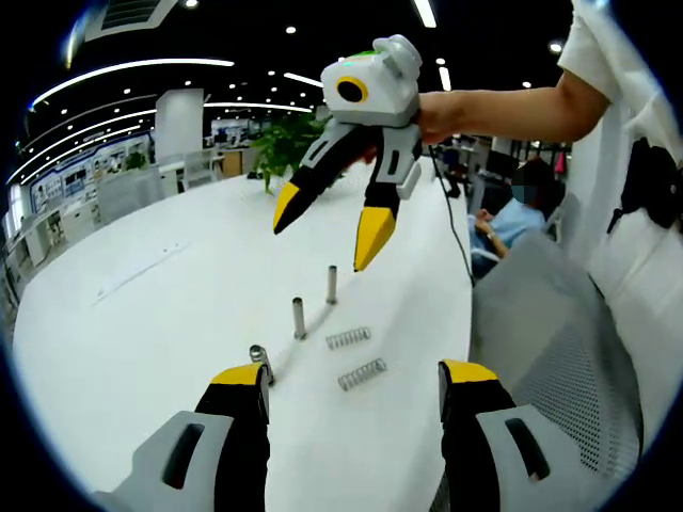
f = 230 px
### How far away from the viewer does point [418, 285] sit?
It's about 377 mm away.

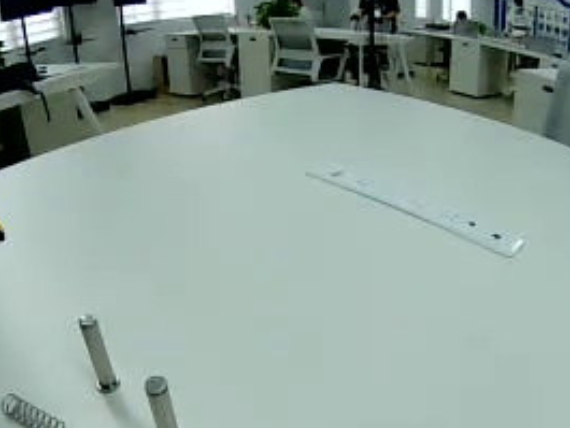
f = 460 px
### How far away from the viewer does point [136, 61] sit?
It's about 4808 mm away.

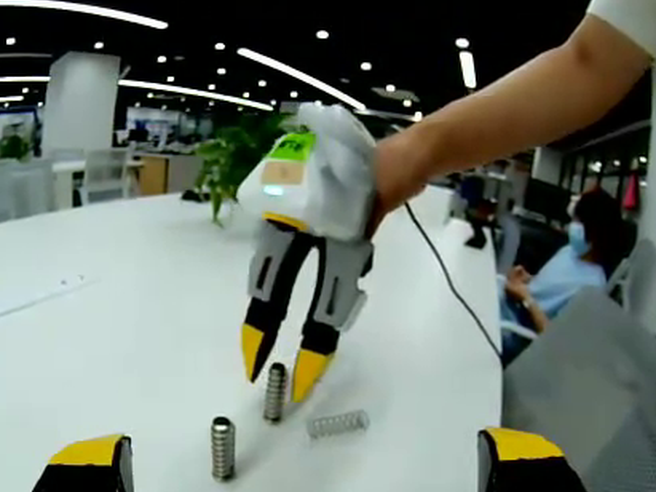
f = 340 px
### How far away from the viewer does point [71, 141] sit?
It's about 4035 mm away.

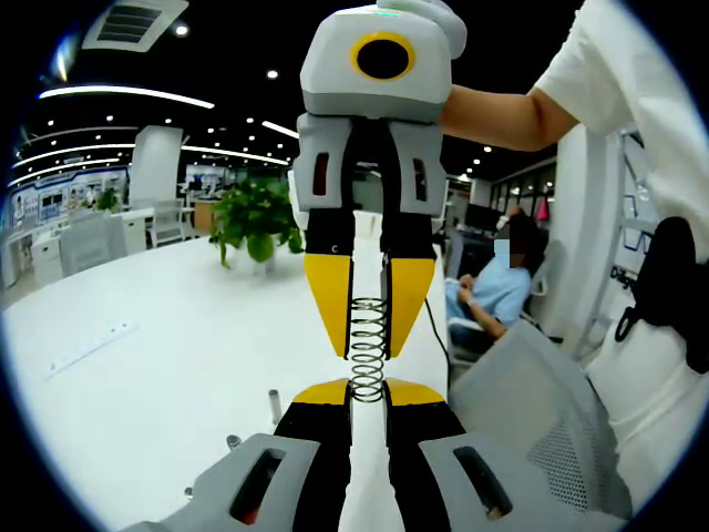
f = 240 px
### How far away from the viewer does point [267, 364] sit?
It's about 339 mm away.

